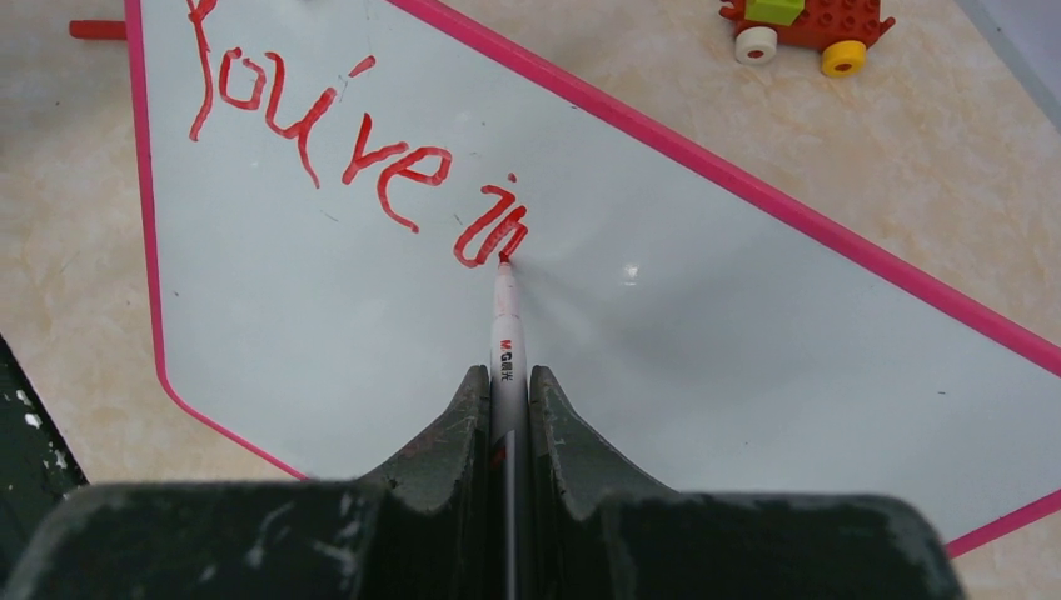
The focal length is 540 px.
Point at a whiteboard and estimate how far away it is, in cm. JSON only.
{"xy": [771, 361], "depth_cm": 17.6}
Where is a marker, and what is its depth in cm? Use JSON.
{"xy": [513, 568], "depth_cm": 8.4}
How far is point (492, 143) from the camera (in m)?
0.17
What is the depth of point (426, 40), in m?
0.16
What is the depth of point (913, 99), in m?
0.40
